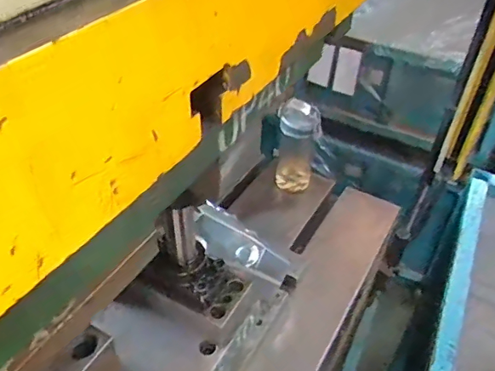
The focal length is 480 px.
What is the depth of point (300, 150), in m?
0.880
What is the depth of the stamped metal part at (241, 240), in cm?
75.3
